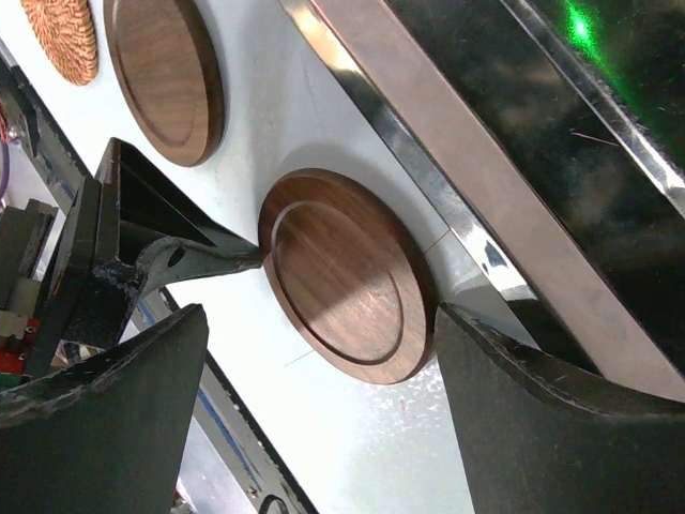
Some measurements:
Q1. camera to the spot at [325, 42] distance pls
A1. 12.5cm.

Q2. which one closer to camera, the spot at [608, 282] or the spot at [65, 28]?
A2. The spot at [608, 282].

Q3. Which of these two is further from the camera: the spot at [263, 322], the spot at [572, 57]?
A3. The spot at [263, 322].

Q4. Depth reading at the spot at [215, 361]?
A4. 33.9cm.

